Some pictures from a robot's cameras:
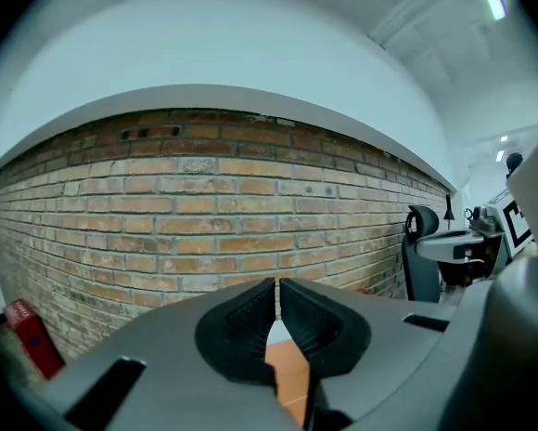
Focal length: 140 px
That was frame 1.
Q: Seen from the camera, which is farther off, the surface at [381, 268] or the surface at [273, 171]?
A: the surface at [381, 268]
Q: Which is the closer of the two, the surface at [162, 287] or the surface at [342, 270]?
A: The surface at [162, 287] is closer to the camera.
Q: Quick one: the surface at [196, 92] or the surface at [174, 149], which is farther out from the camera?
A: The surface at [174, 149].
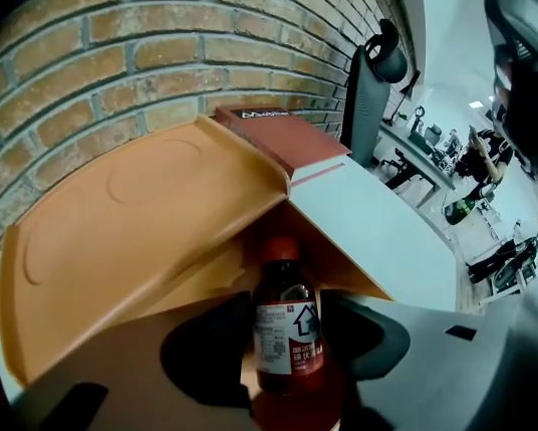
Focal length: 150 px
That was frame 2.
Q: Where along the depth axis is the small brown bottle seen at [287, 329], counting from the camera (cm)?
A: Looks like 7.1 cm.
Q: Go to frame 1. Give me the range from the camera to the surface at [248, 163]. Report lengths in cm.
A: About 39.9 cm from the camera.
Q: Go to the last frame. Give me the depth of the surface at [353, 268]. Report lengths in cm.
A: Roughly 9.7 cm.
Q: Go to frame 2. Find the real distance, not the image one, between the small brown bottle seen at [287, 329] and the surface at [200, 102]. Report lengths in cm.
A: It comes to 37.5 cm.
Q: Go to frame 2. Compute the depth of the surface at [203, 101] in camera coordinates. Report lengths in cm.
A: 25.7 cm from the camera.
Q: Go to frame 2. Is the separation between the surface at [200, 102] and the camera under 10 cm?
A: No
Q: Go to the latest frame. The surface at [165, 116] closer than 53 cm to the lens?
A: Yes
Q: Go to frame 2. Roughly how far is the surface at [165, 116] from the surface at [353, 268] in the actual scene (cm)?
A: Close to 36.5 cm.
